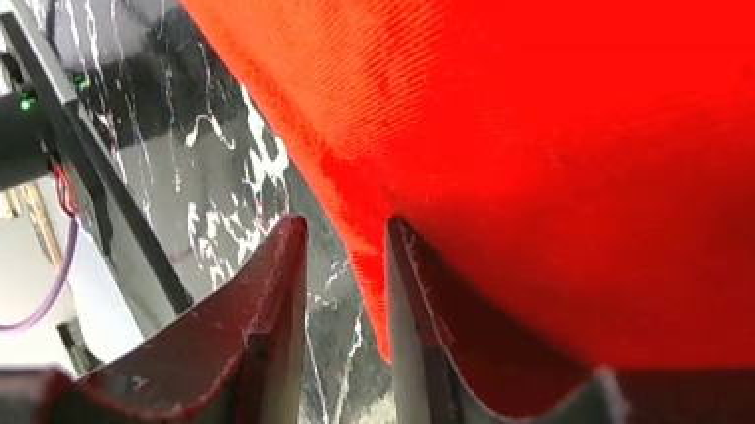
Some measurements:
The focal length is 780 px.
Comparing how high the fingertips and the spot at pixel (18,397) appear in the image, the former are higher.
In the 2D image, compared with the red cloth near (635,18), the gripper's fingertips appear lower.
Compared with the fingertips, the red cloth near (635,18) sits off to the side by 3.2 cm to the right.
